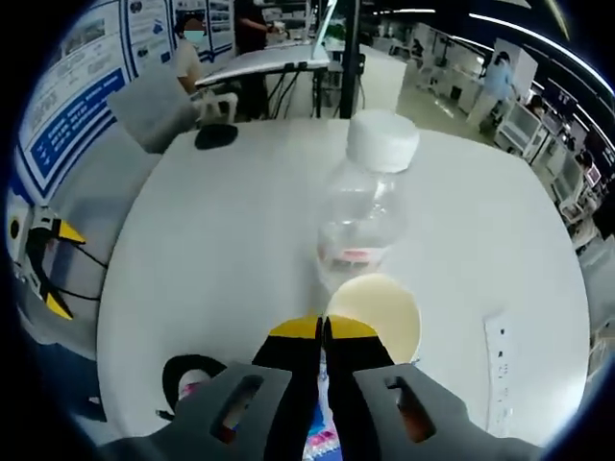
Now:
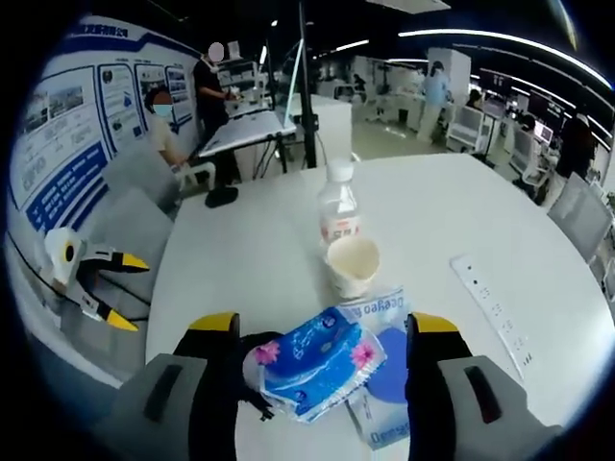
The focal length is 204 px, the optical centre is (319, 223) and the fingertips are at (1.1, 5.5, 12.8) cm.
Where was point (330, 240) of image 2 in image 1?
[328, 267]
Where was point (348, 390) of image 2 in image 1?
out of view
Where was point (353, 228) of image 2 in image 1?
[372, 262]
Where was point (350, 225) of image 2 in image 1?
[368, 257]
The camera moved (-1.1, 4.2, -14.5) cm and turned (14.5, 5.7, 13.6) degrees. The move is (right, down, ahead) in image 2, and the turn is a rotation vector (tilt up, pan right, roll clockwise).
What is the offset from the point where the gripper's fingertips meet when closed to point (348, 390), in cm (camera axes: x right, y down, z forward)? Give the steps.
Same point in image 1: out of view, so can't triangulate
Estimated depth ≈ 17.1 cm
Right of the camera ≈ 3.2 cm
Down from the camera ≈ 18.9 cm
Offset = (right, down, depth) − fingertips = (3.2, 18.9, 17.1) − (1.1, 5.5, 12.8) = (2.1, 13.4, 4.3) cm
Between the fingers? no
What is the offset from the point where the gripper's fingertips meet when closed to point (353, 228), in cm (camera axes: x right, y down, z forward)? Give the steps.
Same point in image 1: (372, 262)
Lens distortion: small
Without the rotation = (372, 262) rotated by (-14.5, -5.7, -13.6) degrees = (368, 305)
Disparity in y = 305 − 228 = 77 px
Pixels from centre = 305 − 223 = 82 px
Depth = (focal length × move down − pixels from centre × move ahead) ÷ disparity = (204 × 4.2 − 82 × (-14.5)) ÷ 77 = (856.8 − (-1189)) ÷ 77 = 2045.8 ÷ 77 = 26.6 cm
Right of the camera ≈ 4.4 cm
Down from the camera ≈ 0.5 cm
Offset = (right, down, depth) − fingertips = (4.4, 0.5, 26.6) − (1.1, 5.5, 12.8) = (3.3, -5.0, 13.8) cm
Between the fingers? no
